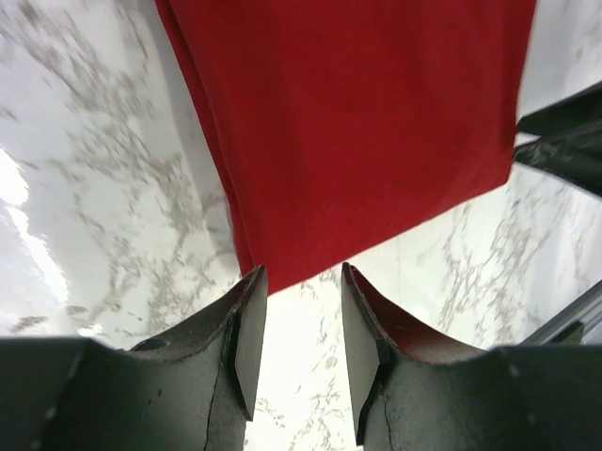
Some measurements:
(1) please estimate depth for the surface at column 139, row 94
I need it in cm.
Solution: 17.3 centimetres
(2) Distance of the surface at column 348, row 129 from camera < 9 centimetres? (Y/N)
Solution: N
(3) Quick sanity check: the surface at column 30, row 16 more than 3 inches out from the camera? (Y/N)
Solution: Y
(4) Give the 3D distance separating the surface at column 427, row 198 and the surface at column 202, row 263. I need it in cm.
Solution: 16.2 centimetres
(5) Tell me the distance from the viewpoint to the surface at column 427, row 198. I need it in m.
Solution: 0.266 metres
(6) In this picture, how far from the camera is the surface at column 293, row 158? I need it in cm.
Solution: 20.0 centimetres
